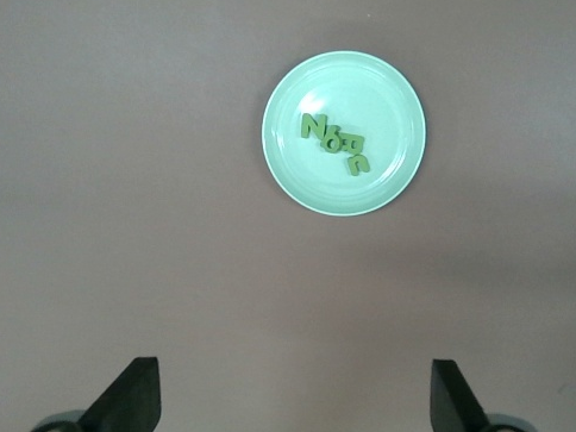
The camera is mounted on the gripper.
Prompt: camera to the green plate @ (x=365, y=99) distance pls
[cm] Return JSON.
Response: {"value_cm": 57.2}

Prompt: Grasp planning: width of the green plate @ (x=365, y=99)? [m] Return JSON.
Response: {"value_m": 0.199}

